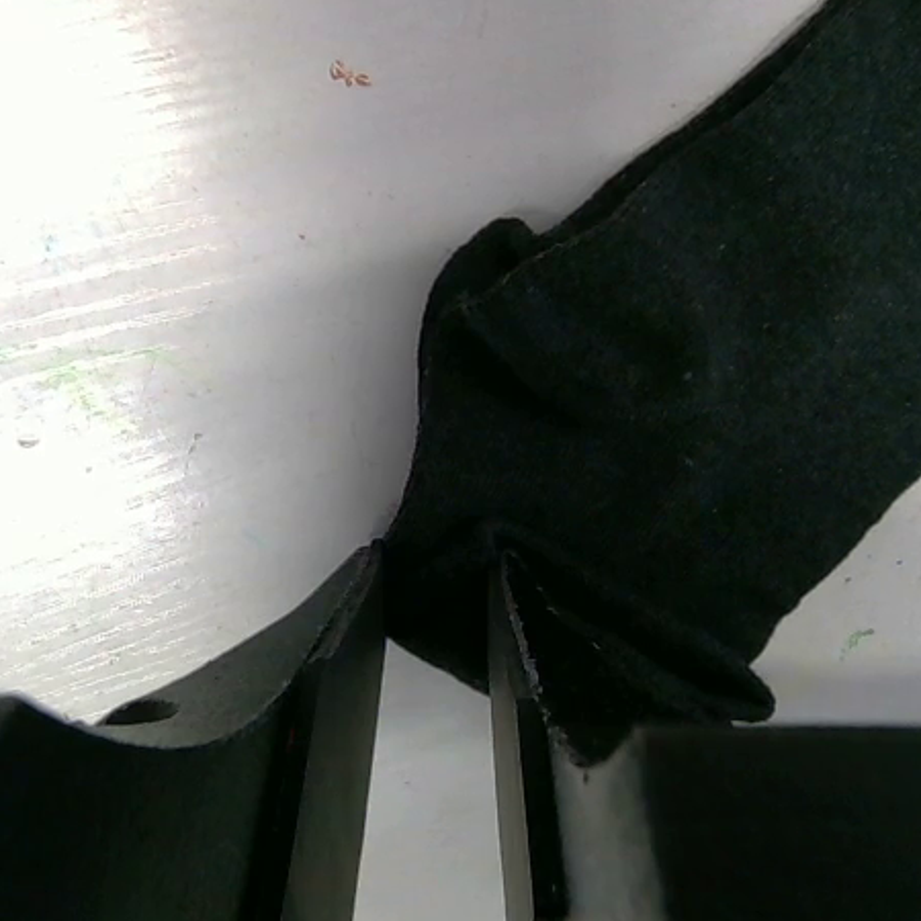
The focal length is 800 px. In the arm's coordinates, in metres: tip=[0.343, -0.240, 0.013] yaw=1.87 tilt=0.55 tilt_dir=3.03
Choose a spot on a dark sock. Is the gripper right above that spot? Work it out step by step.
Dark sock: at (686, 385)
Spot straight below the gripper: (434, 562)
Error right in the image ≈ 0.046 m
Error up in the image ≈ 0.033 m
Image right, in the arm's axes = (cos(yaw), sin(yaw)) = (cos(1.87), sin(1.87)) = (-0.295, 0.956)
Image up, in the arm's axes = (-sin(yaw), cos(yaw)) = (-0.956, -0.295)
Move = error right × image right + error up × image up = 0.046 × (-0.295, 0.956) + 0.033 × (-0.956, -0.295) = (-0.045, 0.034) m
New position = tip + move = (0.343, -0.240) + (-0.045, 0.034) = (0.298, -0.206) m
Length of the move = √((-0.045)² + 0.034²) = 0.056 m
Lined up (within 0.02 m)? 0.056 ≥ 0.02, so no
